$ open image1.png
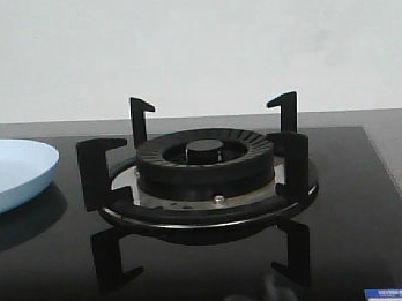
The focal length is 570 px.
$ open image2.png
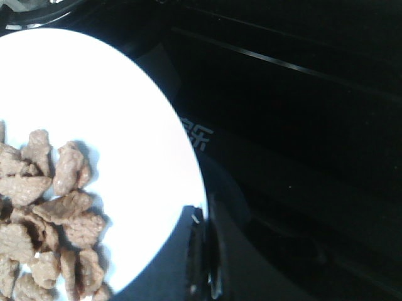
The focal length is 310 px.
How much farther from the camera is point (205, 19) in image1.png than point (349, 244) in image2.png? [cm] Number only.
54.8
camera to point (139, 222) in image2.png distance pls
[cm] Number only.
13.8
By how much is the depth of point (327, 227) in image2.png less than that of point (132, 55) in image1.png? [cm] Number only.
57.0
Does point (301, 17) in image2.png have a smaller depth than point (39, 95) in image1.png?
yes
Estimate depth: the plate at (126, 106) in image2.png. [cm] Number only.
13.3
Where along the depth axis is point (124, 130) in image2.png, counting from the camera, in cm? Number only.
13.7
